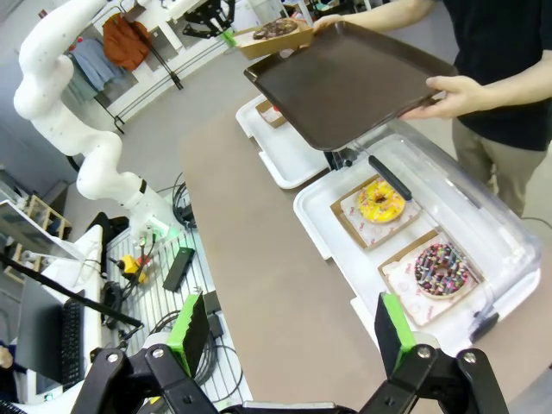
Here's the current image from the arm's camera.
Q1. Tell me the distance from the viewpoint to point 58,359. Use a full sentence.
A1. The camera is separated from point 58,359 by 831 mm.

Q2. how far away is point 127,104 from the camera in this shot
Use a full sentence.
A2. In camera coordinates, point 127,104 has a depth of 3868 mm.

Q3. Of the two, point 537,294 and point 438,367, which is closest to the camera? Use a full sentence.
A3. Looking at point 537,294 and point 438,367, what sits nearer the lens is point 438,367.

